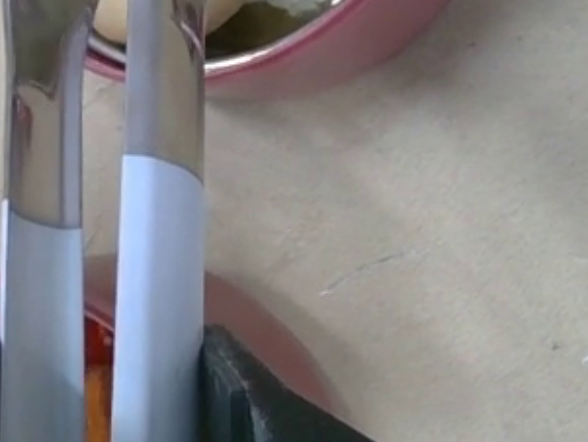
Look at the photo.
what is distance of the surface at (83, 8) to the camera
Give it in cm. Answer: About 14.3 centimetres from the camera.
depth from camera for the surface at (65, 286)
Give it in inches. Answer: Depth: 5.0 inches.
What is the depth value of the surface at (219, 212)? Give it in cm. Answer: It's roughly 29.2 centimetres from the lens.
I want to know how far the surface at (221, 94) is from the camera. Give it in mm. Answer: Depth: 287 millimetres.
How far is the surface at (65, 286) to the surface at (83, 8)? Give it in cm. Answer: 5.0 centimetres or so.
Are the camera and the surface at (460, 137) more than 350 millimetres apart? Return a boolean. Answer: False
